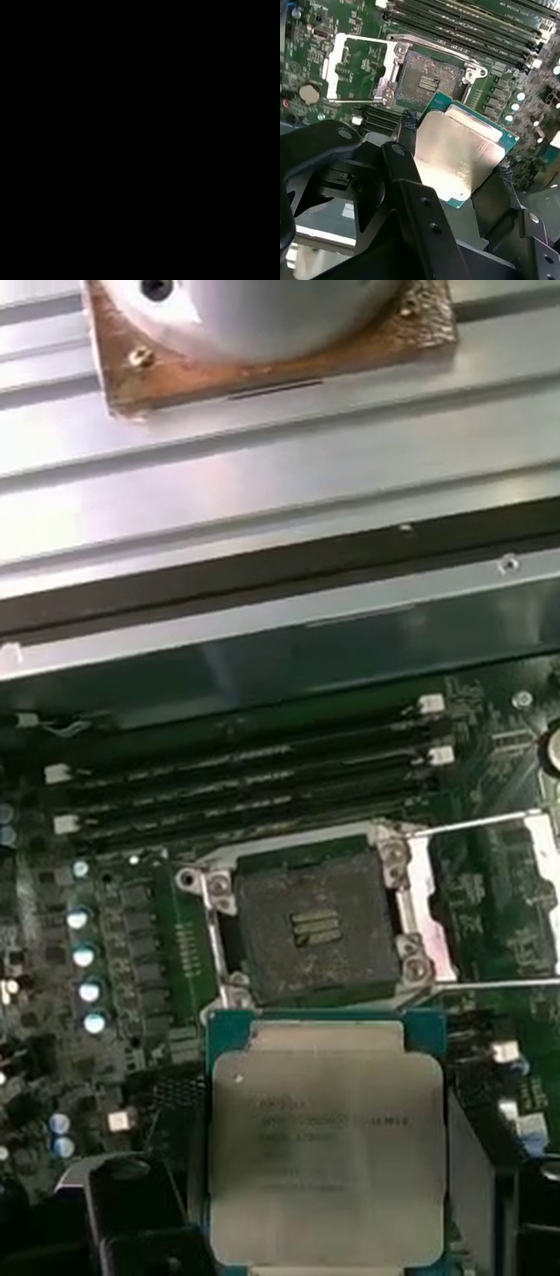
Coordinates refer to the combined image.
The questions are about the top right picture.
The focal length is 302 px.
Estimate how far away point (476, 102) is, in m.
0.314
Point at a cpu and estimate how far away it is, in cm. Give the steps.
Pixel: (461, 150)
Opposite edges: (416, 128), (489, 174)
Size in pixels = √((489 - 416)² + (174 - 128)²) = 86 px
True size ≈ 4.3 cm
Depth = focal length × true size / size in pixels = 302 × 4.3 / 86 = 15.1 cm
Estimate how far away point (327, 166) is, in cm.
9.7
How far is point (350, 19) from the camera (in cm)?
27.2
